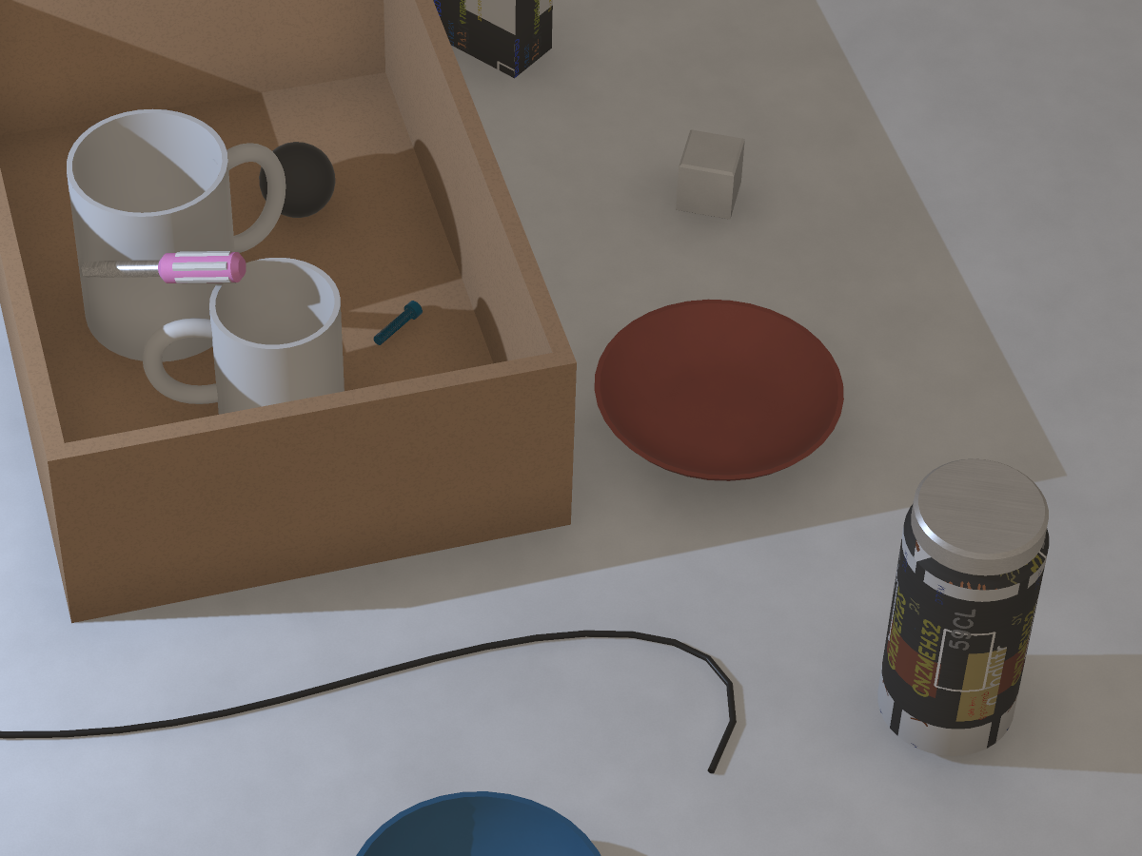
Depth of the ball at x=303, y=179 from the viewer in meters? Somewhere near 1.71 m.
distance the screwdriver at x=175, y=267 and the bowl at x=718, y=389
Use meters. Close to 0.30 m.
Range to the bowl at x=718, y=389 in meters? Close to 1.65 m.
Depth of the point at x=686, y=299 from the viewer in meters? Close to 1.71 m.
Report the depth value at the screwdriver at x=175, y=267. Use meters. Close to 1.58 m.
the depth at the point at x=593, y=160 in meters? Maybe 1.78 m.
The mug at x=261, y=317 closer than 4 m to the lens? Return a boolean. True
